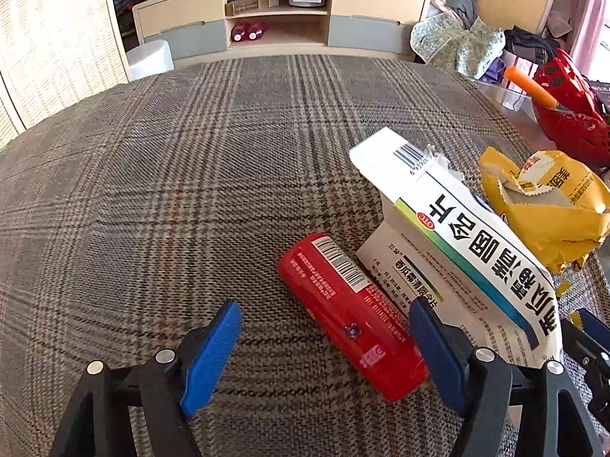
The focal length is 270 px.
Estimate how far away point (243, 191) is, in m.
0.18
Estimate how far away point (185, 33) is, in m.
0.90
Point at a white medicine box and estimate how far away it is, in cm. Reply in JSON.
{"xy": [461, 251], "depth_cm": 10.6}
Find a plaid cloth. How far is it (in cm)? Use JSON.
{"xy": [222, 178], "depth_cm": 18.4}
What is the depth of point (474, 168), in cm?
21.9
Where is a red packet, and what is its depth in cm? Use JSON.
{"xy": [352, 321], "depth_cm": 11.5}
